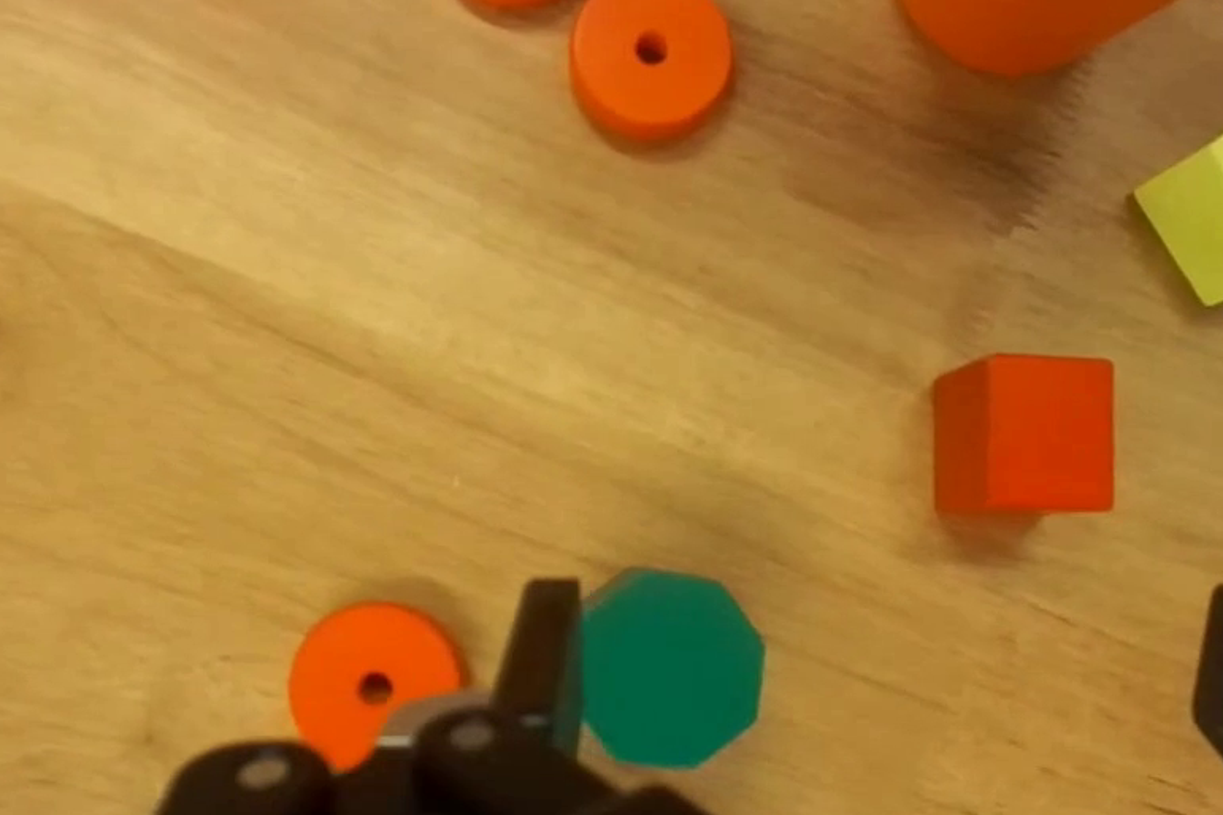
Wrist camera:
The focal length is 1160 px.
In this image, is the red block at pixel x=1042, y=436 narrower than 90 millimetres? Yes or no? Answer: Yes
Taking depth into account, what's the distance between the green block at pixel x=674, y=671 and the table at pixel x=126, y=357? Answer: About 138 millimetres
